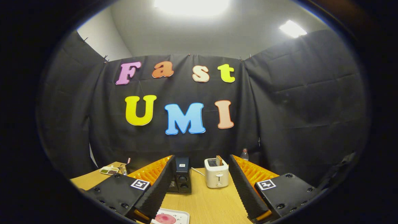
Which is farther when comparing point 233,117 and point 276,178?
point 233,117

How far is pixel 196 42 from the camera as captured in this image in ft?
7.00

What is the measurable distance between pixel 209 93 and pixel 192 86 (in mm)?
181

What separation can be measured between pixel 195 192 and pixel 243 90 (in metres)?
1.13

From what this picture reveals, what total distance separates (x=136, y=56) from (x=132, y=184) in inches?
61.03

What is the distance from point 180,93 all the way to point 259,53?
100.6cm

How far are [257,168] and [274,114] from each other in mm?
864

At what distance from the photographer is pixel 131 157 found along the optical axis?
79.8cm

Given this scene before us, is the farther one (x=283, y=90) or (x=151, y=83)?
(x=151, y=83)

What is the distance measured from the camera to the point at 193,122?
97.9 cm

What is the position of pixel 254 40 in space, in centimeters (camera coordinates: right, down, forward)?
(123.2, -192.1, 182.1)

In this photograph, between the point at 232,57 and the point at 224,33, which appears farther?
the point at 224,33

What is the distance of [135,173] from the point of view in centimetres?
8.4

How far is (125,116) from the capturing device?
2.919 feet

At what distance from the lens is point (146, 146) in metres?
0.86

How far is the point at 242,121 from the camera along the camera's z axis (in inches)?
40.52

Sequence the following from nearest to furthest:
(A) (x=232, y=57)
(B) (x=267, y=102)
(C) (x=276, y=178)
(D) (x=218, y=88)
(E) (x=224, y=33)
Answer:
(C) (x=276, y=178), (B) (x=267, y=102), (D) (x=218, y=88), (A) (x=232, y=57), (E) (x=224, y=33)

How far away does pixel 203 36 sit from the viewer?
1941 mm

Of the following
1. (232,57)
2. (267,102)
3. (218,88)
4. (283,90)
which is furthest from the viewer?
(232,57)

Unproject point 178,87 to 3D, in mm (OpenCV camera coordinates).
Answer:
(-202, -277, 1052)

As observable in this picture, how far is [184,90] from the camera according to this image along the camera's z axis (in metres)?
1.05

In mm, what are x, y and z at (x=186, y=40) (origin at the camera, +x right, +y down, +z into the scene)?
(-328, -1913, 2081)

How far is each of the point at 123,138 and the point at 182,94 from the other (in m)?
0.75
